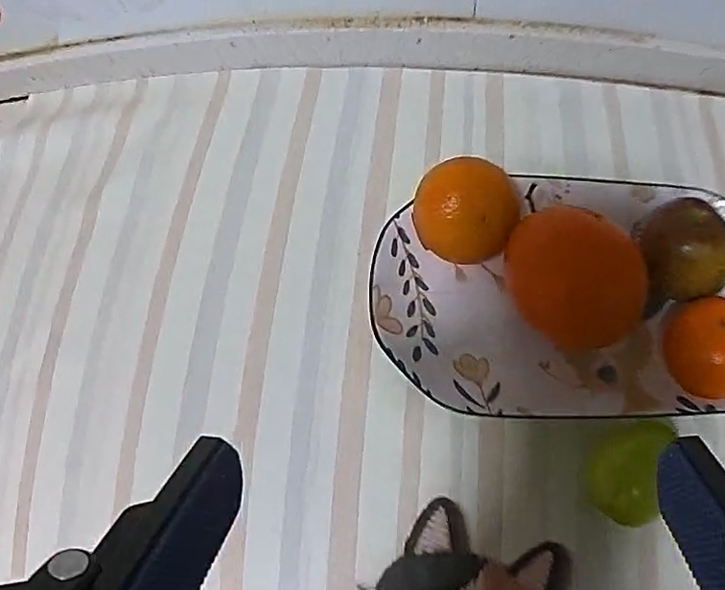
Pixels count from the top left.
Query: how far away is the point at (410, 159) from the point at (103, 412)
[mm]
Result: about 273 mm
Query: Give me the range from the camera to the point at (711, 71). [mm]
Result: about 389 mm
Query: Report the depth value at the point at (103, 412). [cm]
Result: about 35.5 cm
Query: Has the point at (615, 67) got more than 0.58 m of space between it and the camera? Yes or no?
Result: no
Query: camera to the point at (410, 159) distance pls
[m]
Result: about 0.406 m
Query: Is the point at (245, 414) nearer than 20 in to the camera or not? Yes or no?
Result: yes
